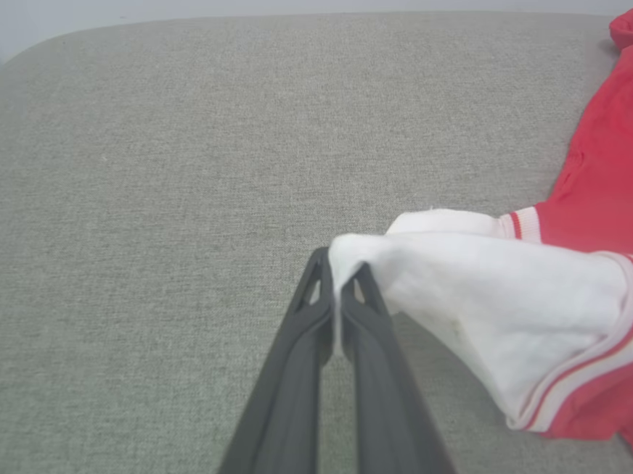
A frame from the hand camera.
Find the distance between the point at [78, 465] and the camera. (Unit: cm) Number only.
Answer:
14.0
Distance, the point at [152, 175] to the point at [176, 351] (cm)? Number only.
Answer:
11.1
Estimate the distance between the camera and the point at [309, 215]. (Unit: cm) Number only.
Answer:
19.1
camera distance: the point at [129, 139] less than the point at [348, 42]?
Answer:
Yes.
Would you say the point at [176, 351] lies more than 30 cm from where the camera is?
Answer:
No.
